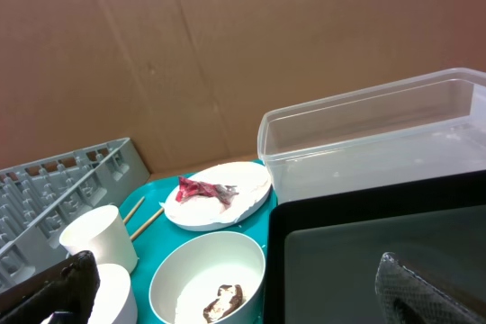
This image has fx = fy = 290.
If an object sitting exactly at the photo's centre swapped places with the teal tray at <163, 237>, which way would the teal tray at <163, 237> move, left or right? right
Sweeping your eyes across from the right edge, would the black tray at <469, 203> be seen after or before the midpoint? before
